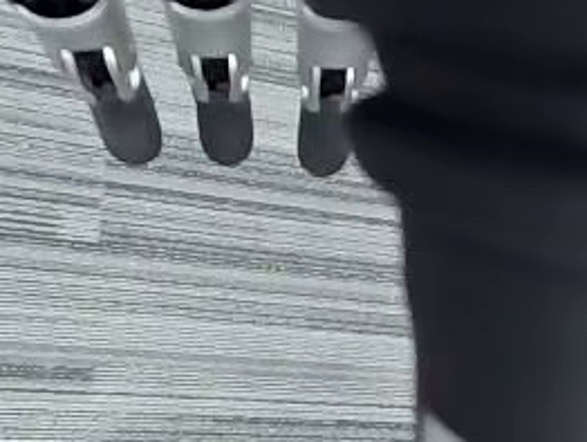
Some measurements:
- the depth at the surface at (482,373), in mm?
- Its depth is about 57 mm.
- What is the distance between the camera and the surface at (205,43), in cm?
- I'd say 17.2 cm.
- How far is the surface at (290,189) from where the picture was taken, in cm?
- Roughly 69.2 cm.
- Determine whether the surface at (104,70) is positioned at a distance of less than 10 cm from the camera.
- Nope
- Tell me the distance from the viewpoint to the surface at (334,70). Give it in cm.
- Roughly 15.0 cm from the viewpoint.
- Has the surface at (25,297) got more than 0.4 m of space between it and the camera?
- Yep
